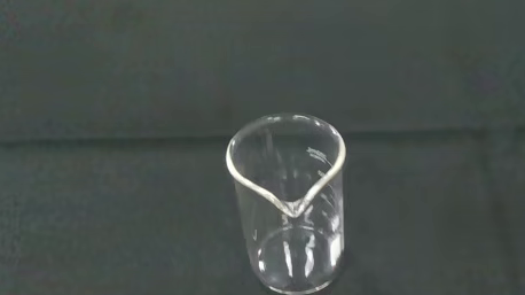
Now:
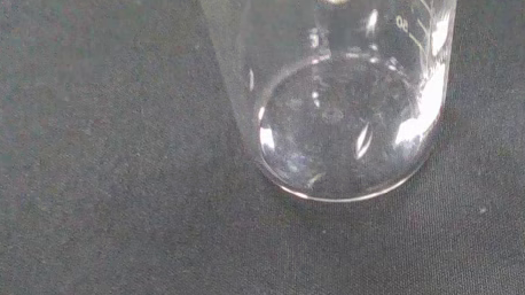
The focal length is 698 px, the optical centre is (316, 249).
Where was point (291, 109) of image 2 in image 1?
[273, 251]
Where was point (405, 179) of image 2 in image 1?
[326, 284]
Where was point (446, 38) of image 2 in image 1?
[339, 224]
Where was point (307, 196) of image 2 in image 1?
[281, 292]
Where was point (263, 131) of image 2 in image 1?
[260, 261]
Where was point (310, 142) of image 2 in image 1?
[282, 266]
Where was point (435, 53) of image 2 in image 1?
[336, 229]
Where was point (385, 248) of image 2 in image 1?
out of view
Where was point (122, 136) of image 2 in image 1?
[190, 264]
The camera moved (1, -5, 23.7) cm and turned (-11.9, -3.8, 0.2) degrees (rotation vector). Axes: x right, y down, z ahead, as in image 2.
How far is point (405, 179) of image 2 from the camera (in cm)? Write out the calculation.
Same point in image 1: (326, 284)
Lens distortion: small
With the camera's turn undone = (326, 284) rotated by (11.9, 3.8, -0.2) degrees = (373, 138)
Shift in y = 138 - 179 = -41 px
Pixels from centre = 138 - 249 = -111 px
Depth = (focal length * move down - pixels from centre * move ahead) / shift = (698 * (-5) - (-111) * 23.7) / (-41) = (-3490 - (-2630.7)) / (-41) = -859.3 / (-41) = 21.0 cm
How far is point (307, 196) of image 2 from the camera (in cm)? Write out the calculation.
Same point in image 1: (281, 292)
Lens distortion: small
With the camera's turn undone = (281, 292) rotated by (11.9, 3.8, -0.2) degrees = (327, 146)
Shift in y = 146 - 196 = -50 px
Pixels from centre = 146 - 249 = -103 px
Depth = (focal length * move down - pixels from centre * move ahead) / shift = (698 * (-5) - (-103) * 23.7) / (-50) = (-3490 - (-2441.1)) / (-50) = -1048.9 / (-50) = 21.0 cm
